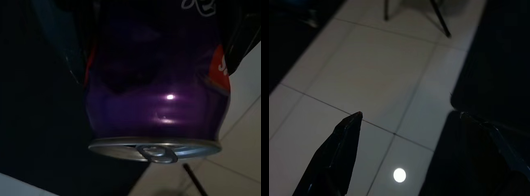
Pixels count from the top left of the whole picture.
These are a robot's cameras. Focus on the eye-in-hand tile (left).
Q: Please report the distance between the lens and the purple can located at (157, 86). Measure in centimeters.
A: 6.7 cm.
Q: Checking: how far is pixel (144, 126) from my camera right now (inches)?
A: 2.7 in.
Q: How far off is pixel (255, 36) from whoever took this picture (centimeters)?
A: 7.3 cm.
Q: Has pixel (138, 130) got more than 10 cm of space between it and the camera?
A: No.
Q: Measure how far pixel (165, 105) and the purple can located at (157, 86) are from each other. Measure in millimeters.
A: 6 mm.
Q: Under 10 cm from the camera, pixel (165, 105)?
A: Yes.
